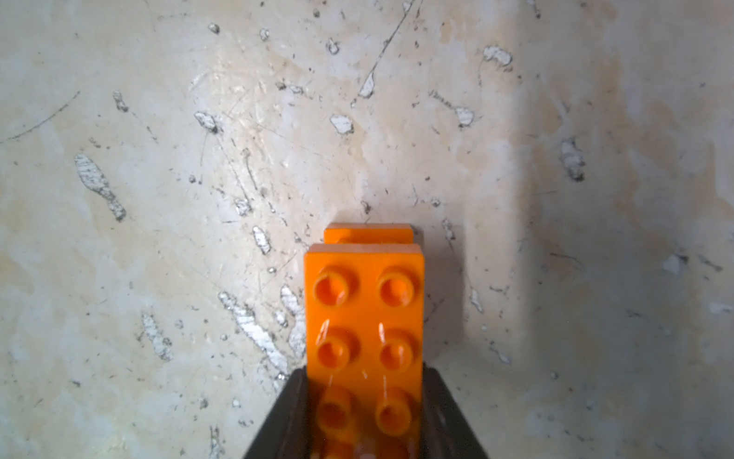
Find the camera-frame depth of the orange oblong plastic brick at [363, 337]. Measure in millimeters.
about 81 mm
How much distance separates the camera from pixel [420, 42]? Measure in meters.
about 0.097 m
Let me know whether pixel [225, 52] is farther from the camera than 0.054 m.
yes
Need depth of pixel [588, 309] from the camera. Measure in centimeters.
about 11.4 cm
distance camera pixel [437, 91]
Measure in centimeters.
about 10.0 cm
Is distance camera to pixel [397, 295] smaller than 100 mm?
yes
